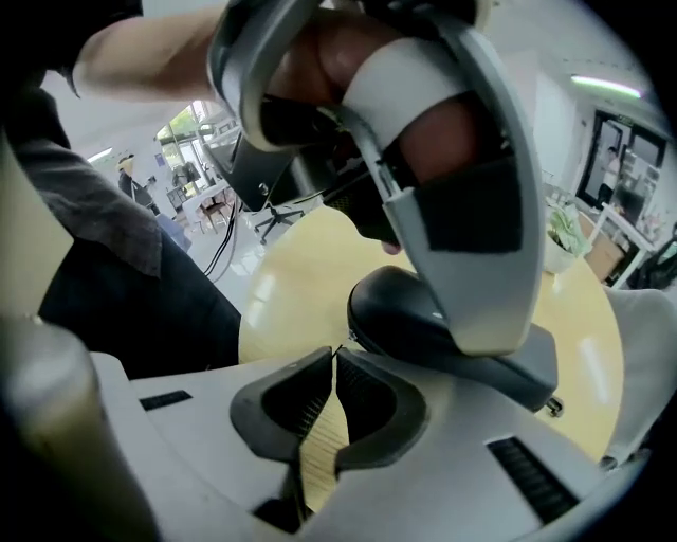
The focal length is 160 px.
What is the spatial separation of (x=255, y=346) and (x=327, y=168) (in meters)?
0.185

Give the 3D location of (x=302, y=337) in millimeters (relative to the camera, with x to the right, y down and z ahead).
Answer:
(-36, 70, 157)

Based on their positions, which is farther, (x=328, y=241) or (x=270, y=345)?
(x=328, y=241)

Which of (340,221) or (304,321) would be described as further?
(340,221)

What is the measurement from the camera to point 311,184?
0.283ft

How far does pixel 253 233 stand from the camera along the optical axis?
6.589ft

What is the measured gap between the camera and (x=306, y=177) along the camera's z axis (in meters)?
0.084

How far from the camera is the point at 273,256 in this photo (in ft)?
0.858

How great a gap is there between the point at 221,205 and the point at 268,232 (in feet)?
5.364

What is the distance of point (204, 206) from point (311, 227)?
3259mm

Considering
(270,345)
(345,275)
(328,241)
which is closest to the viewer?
(270,345)

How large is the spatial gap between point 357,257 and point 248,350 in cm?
17.8

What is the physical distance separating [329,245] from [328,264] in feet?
0.141

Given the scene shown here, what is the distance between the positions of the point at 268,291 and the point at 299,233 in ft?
0.438

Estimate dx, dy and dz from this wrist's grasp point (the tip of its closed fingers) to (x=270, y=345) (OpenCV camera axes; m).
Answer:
(-0.065, 0.029, 0.049)

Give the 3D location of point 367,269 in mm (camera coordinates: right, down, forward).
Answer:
(39, 0, 199)

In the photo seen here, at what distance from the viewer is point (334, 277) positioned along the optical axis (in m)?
0.200

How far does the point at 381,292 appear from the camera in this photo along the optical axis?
4.21 inches

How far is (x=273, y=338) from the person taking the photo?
0.161m

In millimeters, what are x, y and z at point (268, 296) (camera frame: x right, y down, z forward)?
(-92, 36, 203)

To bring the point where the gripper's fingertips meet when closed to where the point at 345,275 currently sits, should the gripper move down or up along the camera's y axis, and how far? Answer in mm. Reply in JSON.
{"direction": "up", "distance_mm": 45}

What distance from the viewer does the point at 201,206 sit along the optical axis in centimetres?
216.9

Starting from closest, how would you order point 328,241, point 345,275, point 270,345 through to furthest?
1. point 270,345
2. point 345,275
3. point 328,241

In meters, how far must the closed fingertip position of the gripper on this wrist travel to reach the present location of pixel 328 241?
0.179

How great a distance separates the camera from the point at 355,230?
0.266 meters
